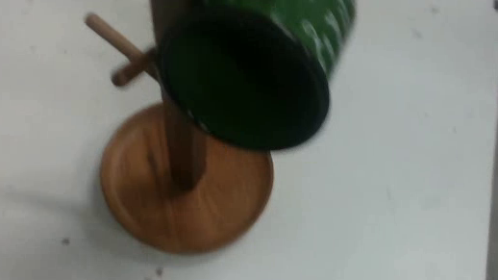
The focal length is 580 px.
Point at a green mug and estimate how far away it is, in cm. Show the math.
Position in the image: (246, 64)
Opposite edges: (159, 71), (332, 71)
Size in pixels = 332 - 159 = 173 px
Actual size ≈ 8.9 cm
Depth = focal length · actual size / size in pixels = 580 · 8.9 / 173 = 29.8 cm
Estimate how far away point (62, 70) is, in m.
0.55
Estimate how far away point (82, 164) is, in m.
0.52
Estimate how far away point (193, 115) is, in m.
0.32
